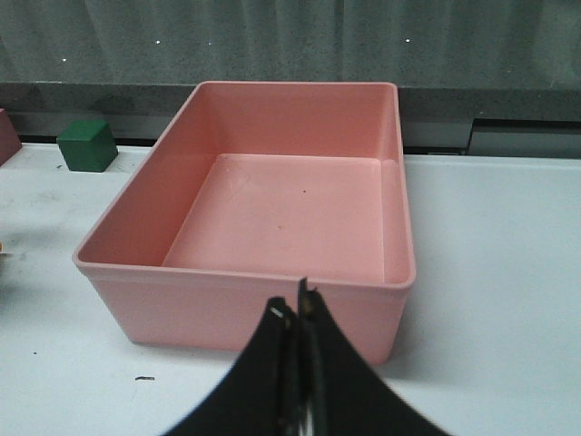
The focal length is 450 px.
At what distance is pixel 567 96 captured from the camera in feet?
1.664

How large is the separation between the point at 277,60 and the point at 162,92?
0.538ft

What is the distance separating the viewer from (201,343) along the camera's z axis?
1.192 feet

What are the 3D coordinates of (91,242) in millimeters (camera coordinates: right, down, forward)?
(-146, 26, 335)

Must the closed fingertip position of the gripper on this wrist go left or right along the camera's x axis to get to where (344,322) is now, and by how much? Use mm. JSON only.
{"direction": "right", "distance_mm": 37}

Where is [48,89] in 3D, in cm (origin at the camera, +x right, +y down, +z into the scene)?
(-32.0, -15.8, 60.3)

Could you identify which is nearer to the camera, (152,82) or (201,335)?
(201,335)

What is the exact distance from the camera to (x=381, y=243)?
456 mm

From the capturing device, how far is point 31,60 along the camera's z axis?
66.6 cm

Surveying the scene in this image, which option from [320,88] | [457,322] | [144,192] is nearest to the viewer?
[457,322]

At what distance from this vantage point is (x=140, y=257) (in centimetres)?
40.6

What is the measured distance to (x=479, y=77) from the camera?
542mm

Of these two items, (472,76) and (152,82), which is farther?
(152,82)

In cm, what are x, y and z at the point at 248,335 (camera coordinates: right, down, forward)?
(-3.0, 9.9, 34.6)

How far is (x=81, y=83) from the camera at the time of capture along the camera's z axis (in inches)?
23.21

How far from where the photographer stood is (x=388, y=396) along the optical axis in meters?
0.071

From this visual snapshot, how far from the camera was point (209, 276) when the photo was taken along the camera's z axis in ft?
0.991

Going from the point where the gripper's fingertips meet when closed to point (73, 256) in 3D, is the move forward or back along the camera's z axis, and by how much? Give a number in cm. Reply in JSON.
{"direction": "forward", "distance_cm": 20.1}

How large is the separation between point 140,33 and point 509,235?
25.01 inches

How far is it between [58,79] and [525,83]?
23.15 inches

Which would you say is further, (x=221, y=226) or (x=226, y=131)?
(x=226, y=131)

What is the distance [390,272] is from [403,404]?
322 mm

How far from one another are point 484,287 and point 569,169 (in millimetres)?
242

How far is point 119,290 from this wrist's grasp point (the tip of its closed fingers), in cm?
24.7

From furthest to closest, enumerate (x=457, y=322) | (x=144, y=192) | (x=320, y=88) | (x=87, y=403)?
(x=320, y=88) > (x=144, y=192) > (x=457, y=322) > (x=87, y=403)

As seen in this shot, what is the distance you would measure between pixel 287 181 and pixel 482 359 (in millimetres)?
292

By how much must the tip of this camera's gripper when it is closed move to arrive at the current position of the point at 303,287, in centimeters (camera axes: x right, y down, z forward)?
(0.5, 0.6, 9.6)
